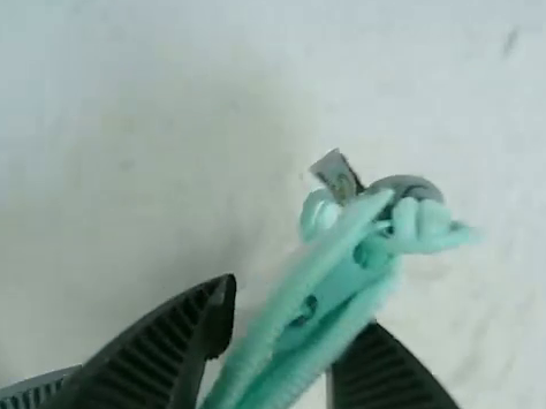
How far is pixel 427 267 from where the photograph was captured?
29.5 cm

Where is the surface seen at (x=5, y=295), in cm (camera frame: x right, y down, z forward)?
(-16.5, 5.6, 32.3)

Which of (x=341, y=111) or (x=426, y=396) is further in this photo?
(x=341, y=111)

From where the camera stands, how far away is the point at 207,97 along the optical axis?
326mm

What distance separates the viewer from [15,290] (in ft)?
1.057

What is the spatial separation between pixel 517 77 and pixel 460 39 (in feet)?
0.132

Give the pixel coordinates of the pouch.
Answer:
(341, 259)

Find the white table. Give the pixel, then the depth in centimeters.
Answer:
(71, 105), 33.7 centimeters

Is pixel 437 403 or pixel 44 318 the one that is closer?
pixel 437 403

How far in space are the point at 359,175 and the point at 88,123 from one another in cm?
17.5

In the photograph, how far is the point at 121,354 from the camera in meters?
0.100

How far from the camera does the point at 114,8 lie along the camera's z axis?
343mm

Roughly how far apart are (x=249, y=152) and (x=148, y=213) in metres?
0.073

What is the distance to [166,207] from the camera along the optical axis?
31.9 cm

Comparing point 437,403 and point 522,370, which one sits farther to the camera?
point 522,370

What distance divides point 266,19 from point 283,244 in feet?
0.470

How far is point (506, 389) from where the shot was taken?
0.928 ft

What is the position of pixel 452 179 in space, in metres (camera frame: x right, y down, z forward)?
(0.104, -0.015, 0.301)

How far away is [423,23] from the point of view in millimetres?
316
